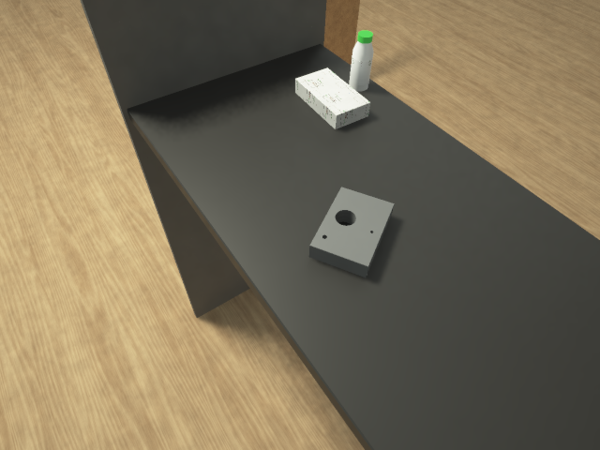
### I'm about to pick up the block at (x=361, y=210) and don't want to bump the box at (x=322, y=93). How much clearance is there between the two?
18.8 cm

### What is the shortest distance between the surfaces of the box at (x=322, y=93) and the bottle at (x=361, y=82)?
3.0 cm

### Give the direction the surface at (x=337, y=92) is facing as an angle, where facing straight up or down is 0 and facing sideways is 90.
0 deg

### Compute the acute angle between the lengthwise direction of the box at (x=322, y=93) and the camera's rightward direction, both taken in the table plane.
58 deg

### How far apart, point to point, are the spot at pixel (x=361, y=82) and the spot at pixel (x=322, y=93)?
10.7 cm

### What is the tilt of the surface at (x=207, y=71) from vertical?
0 deg

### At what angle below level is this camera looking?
50 deg

